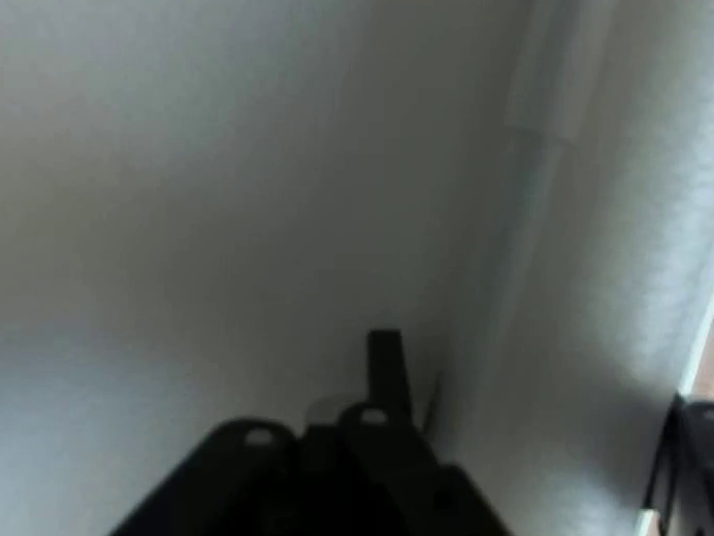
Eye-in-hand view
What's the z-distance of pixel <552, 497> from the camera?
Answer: 14.3 centimeters
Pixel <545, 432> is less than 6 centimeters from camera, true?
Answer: no
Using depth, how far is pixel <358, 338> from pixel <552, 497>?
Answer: 5.4 centimeters
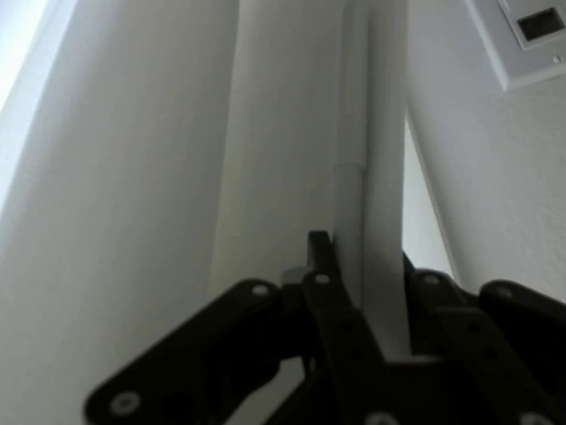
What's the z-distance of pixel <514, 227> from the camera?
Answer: 28.3 centimeters
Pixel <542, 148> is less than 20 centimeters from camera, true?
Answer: no
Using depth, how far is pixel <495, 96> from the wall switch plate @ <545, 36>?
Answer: 5.8 centimeters
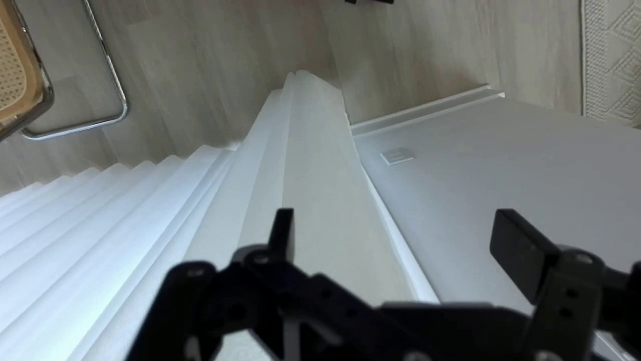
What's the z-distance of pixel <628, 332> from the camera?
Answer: 11.3 centimeters
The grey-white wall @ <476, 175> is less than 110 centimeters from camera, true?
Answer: yes
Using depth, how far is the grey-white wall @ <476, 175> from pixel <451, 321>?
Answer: 79.7 centimeters
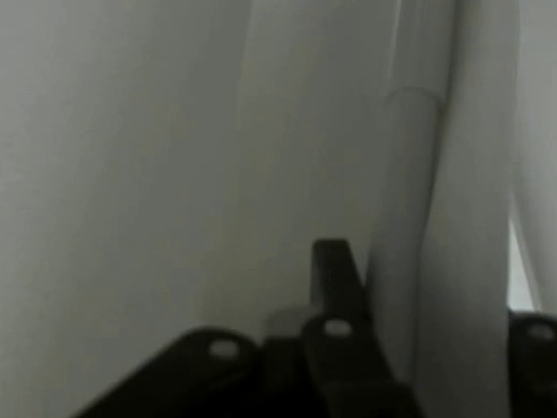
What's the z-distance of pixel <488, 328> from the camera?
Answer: 13.6 centimeters
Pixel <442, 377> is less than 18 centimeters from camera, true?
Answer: yes
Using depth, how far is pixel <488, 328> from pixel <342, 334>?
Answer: 2.7 centimeters
